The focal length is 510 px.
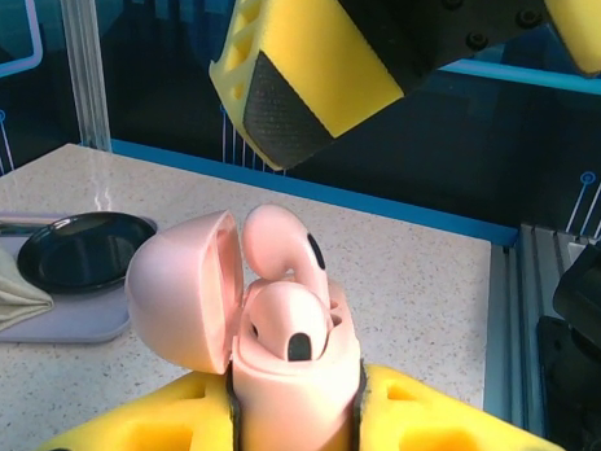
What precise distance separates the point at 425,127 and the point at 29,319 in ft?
1.793

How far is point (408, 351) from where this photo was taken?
1.637 feet

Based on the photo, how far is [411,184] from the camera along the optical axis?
760 millimetres

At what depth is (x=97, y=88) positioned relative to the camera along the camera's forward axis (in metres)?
0.848

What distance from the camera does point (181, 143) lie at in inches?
34.11

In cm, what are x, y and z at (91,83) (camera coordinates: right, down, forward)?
(-35.6, -24.1, 84.1)

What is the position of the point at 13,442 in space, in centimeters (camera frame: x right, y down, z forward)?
(-22.1, 16.7, 38.4)

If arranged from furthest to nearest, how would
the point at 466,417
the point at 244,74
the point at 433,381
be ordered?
the point at 433,381, the point at 244,74, the point at 466,417

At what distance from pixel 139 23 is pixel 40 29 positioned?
5.76 inches

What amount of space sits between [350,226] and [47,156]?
0.509 metres

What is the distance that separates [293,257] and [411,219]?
665 mm

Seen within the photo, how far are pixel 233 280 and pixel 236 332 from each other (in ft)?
0.033

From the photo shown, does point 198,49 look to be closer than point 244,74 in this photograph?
No

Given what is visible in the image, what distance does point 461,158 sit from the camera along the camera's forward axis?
0.716m

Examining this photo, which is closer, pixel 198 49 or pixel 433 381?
pixel 433 381

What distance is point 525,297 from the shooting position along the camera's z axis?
0.586 meters

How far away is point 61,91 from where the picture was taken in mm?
818

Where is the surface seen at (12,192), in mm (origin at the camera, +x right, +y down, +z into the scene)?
(-408, -47, 701)

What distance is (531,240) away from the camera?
693 mm

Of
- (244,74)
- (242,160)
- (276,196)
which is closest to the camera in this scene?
(244,74)

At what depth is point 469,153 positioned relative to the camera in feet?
2.324

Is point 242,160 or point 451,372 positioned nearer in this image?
point 451,372

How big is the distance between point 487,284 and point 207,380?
0.574 meters
